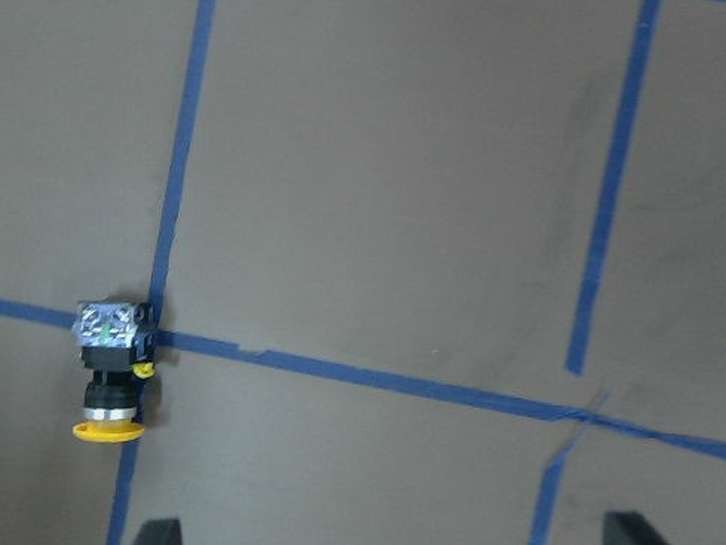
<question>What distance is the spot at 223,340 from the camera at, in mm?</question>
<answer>around 400 millimetres</answer>
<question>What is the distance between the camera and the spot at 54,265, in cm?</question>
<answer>around 40 centimetres</answer>
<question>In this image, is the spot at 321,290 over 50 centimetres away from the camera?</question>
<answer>no</answer>
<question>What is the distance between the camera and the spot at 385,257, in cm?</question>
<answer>around 39 centimetres</answer>
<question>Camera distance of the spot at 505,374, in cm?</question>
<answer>around 39 centimetres</answer>
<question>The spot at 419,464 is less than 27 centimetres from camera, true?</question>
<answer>no</answer>
